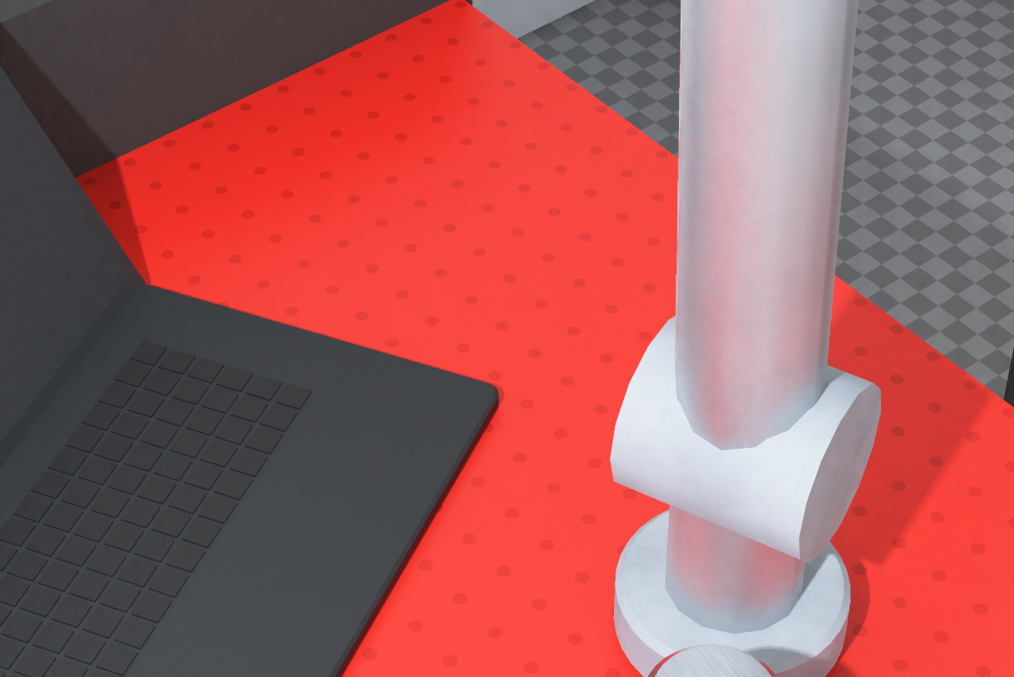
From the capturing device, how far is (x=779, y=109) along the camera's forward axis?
0.990 meters

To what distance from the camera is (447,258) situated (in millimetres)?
1507

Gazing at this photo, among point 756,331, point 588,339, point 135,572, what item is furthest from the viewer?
point 588,339

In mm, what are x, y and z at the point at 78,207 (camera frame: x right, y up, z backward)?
(-254, 78, -1437)

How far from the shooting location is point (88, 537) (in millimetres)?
1324

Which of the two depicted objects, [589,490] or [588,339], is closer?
[589,490]

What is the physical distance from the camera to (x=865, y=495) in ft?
4.468

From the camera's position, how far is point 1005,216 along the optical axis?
2.951m

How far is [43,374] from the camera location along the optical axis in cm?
139.8

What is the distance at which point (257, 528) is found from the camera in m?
1.330

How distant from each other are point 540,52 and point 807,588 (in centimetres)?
199.4

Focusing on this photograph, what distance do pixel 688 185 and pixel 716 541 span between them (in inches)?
8.88

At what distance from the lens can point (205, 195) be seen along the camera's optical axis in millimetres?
1552

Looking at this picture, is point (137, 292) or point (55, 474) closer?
point (55, 474)

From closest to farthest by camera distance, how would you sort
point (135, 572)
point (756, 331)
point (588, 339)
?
point (756, 331)
point (135, 572)
point (588, 339)

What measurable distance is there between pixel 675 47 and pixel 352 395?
1.870 meters

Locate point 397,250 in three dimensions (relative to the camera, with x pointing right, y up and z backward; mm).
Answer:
(-69, 55, -1513)

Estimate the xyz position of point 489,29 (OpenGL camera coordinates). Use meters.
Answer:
(-0.012, 0.214, -1.678)

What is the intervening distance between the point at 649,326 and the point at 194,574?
327 mm

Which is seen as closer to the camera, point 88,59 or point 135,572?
point 135,572

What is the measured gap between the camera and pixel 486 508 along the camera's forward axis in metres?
1.356

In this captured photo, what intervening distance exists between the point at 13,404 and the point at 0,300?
6.0 centimetres

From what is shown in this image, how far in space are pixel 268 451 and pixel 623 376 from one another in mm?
217
